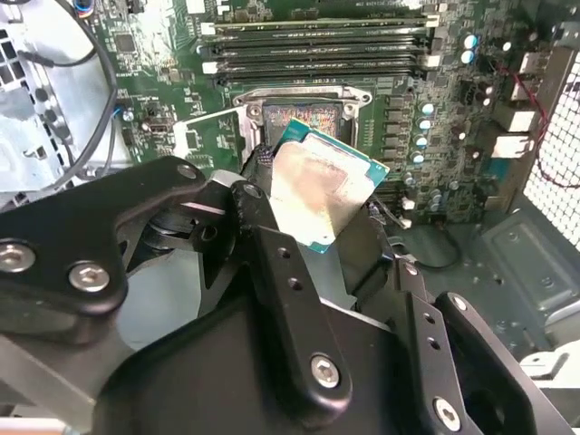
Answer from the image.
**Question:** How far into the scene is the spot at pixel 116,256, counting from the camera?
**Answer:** About 6.7 centimetres.

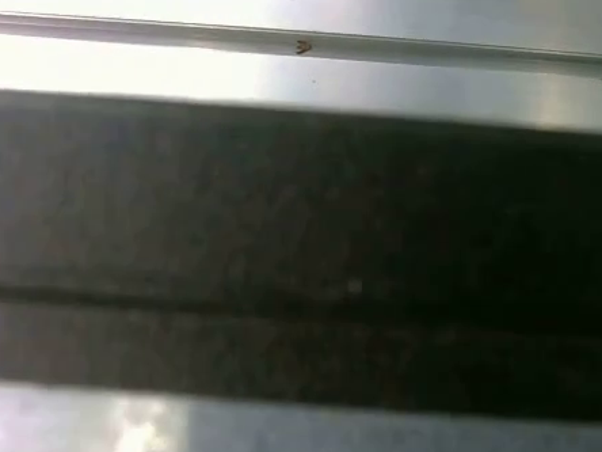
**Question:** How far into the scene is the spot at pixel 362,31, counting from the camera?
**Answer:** About 20.1 centimetres.

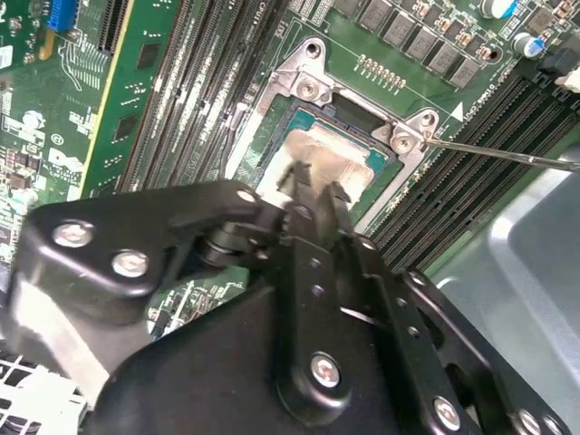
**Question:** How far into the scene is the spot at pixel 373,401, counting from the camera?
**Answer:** About 6.9 centimetres.

